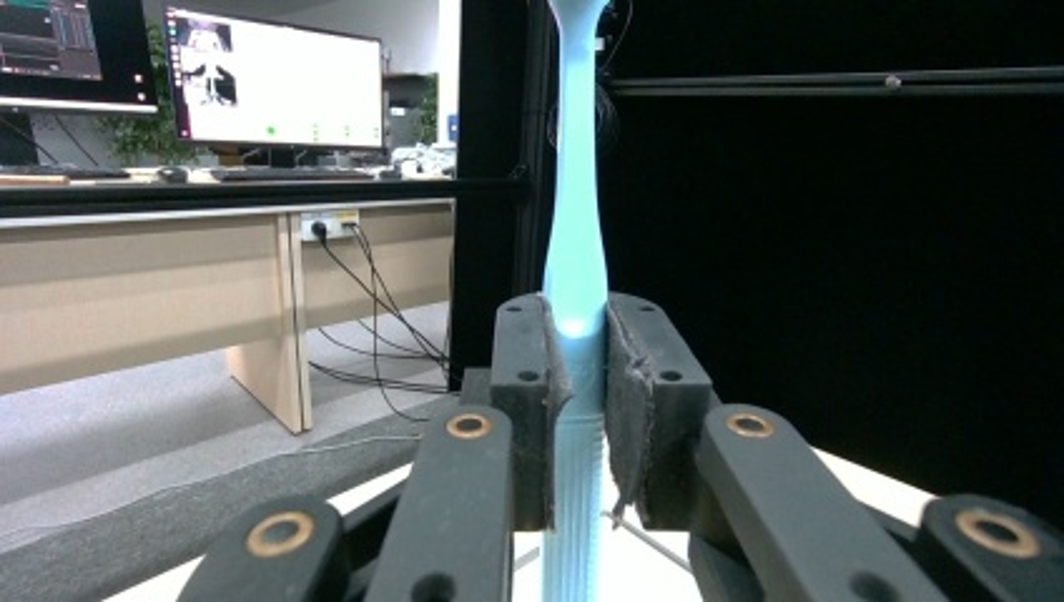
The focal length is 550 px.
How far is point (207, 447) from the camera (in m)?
1.537
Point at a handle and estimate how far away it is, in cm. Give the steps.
Pixel: (578, 312)
Opposite edges: (548, 300), (605, 301)
Size in pixels = √((605 − 548)² + (301 − 300)²) = 57 px
True size ≈ 1.0 cm
Depth = focal length × true size / size in pixels = 550 × 1.0 / 57 = 9.6 cm
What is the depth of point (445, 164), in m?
1.753
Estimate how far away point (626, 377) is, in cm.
8.6
